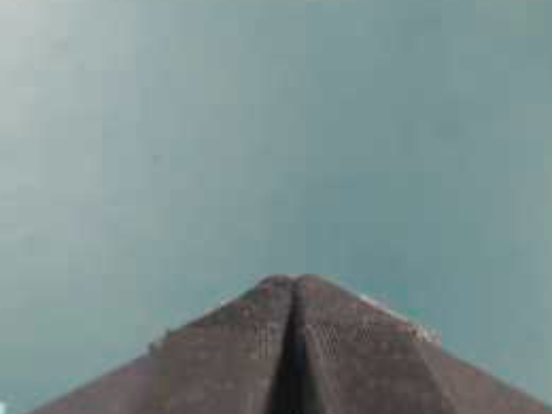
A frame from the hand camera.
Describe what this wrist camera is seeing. The view is mostly a plain, blurry blue-green surface, brighter toward the upper left. Two dark grey-brown gripper fingers come in from the bottom and meet at their tips. No distinct object can be made out on the surface.
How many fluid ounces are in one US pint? There are 16 US fluid ounces in one US pint.
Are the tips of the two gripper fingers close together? Yes, they are close together.
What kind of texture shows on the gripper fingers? They have a rough-looking texture with small patches of fine, light speckles.
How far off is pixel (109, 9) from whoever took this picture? 470 mm
